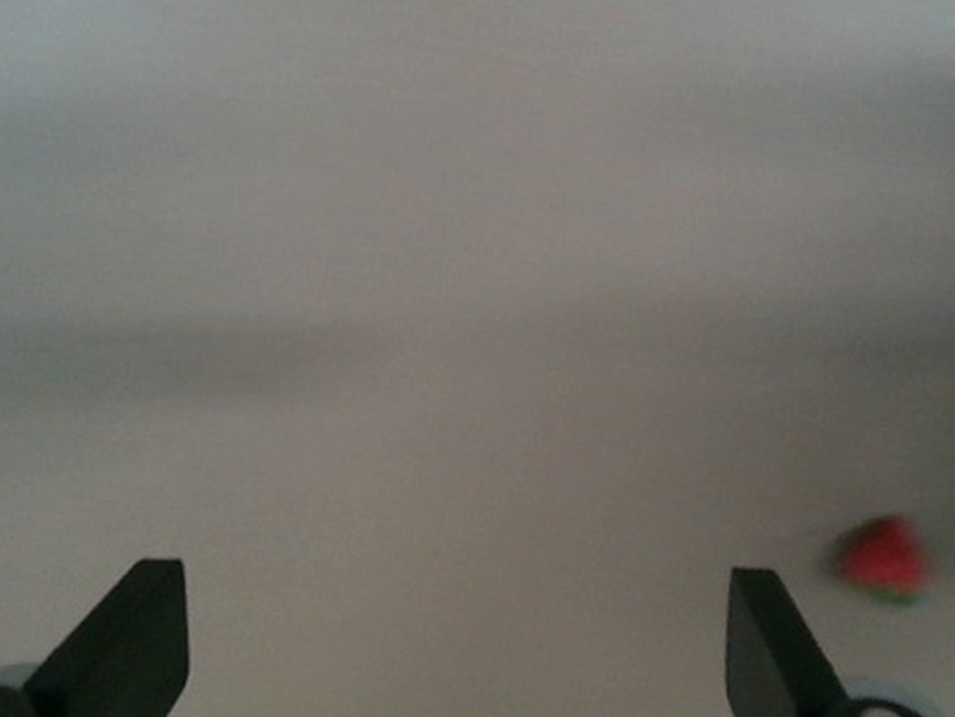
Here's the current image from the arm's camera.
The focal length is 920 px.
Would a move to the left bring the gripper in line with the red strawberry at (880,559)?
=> no
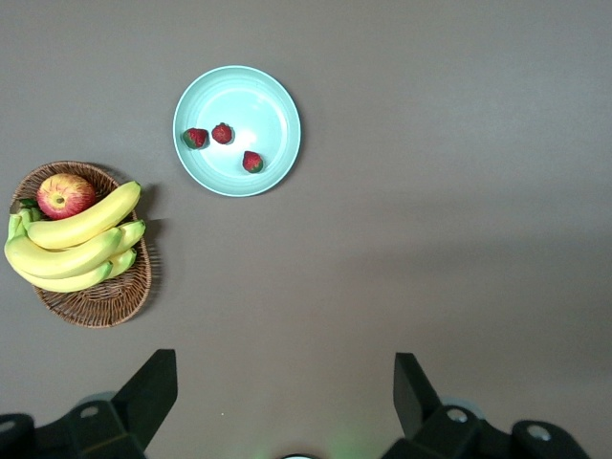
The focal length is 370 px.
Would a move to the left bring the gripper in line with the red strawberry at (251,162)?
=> yes
